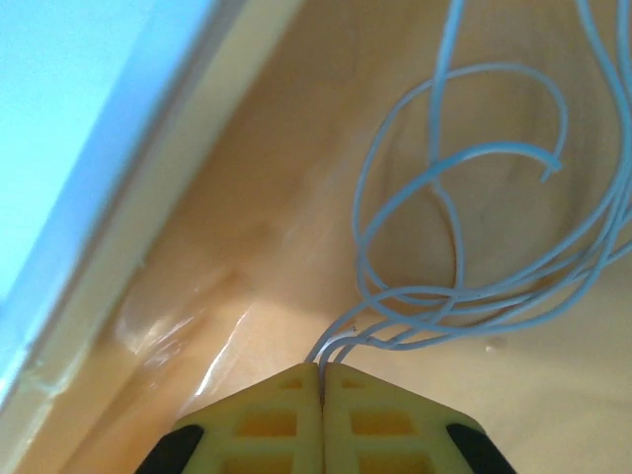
I need the actual distance from the spot at pixel (566, 202) to the spot at pixel (432, 413), not the on-screen one.
(A) 30.2 cm
(B) 7.0 cm
(C) 14.6 cm
B
I need the actual distance from the spot at pixel (138, 28) to the spot at pixel (80, 127), not the on-screen one.
(A) 4.6 cm
(B) 3.2 cm
B
I need the actual distance from the spot at pixel (173, 387) to the spot at pixel (344, 114), not the on-screen one.
(A) 5.0 cm
(B) 9.4 cm
(C) 1.4 cm
(D) 2.6 cm
B
What is the depth value of the spot at pixel (80, 127)?
(A) 10.8 cm
(B) 7.7 cm
A
Could you estimate how far the spot at pixel (138, 28) is from the camera?
(A) 36.6 cm
(B) 19.4 cm
(C) 10.2 cm
(D) 69.2 cm
C
Of the spot at pixel (432, 413) and the spot at pixel (566, 202), which sits deeper in the scene?
(A) the spot at pixel (432, 413)
(B) the spot at pixel (566, 202)
B
